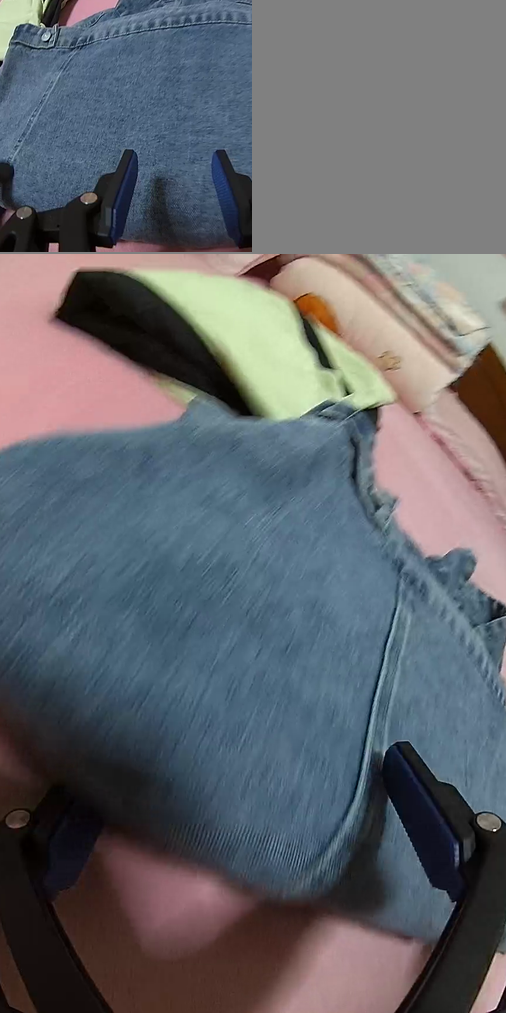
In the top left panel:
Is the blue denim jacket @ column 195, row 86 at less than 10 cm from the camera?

No

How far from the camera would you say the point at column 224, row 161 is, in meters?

~0.091 m

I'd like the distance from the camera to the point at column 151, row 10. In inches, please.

~10.7 in

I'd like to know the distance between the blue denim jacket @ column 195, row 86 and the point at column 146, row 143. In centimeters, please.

~7.4 cm

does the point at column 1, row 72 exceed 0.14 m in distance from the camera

Yes

